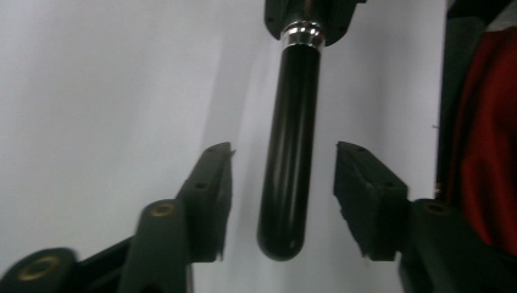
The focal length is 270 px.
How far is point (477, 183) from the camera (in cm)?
19.8
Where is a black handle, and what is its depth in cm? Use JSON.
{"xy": [288, 167], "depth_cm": 9.2}
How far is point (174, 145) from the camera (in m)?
0.151
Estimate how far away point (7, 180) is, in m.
0.140
